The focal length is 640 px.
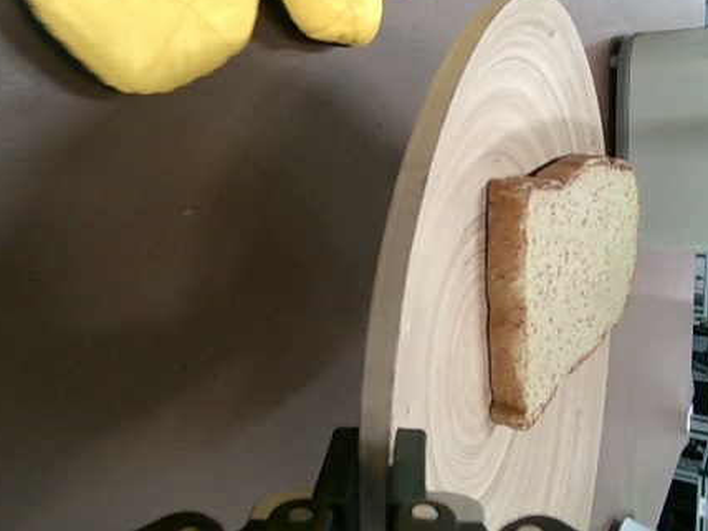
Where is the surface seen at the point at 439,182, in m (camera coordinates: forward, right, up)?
(0.185, 0.025, 0.024)

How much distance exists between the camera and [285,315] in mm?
288

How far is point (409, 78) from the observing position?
35.0 centimetres

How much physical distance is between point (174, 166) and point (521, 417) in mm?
156

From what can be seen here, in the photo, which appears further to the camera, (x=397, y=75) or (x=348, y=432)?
(x=397, y=75)

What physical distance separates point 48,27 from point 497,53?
0.131 meters

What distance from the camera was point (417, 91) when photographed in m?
0.359

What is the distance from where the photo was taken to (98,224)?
21.4 cm

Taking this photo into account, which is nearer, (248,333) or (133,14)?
(133,14)

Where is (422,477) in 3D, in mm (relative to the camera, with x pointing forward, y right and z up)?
(137, 15, -45)

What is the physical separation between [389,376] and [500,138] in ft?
0.353

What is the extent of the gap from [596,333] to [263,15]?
19.7 cm

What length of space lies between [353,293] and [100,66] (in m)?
0.168

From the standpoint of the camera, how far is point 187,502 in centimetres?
25.5

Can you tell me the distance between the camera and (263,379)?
0.923 feet

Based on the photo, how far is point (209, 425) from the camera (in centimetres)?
25.9

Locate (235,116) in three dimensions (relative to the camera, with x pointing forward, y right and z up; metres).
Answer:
(0.255, -0.046, 0.058)

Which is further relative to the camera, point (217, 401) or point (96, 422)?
point (217, 401)

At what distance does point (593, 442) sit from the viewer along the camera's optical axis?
0.314m

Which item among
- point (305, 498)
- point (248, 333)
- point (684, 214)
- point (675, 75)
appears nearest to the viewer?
point (305, 498)

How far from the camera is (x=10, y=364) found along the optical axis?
7.72 inches

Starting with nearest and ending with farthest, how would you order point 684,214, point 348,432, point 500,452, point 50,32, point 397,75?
point 348,432, point 50,32, point 500,452, point 397,75, point 684,214

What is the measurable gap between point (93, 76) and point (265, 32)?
8.0 cm
